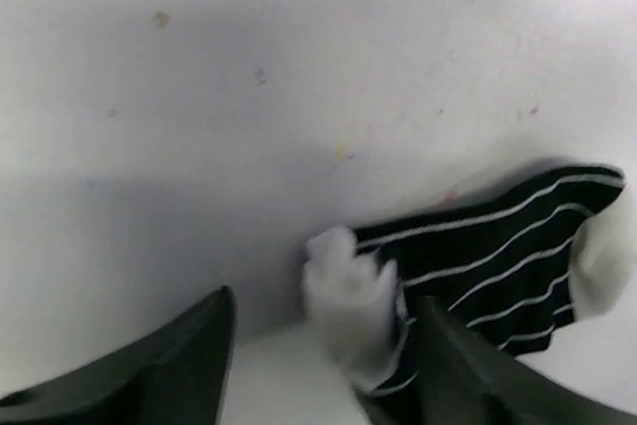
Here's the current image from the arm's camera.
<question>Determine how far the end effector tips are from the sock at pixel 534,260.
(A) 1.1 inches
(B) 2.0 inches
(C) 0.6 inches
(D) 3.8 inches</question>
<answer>D</answer>
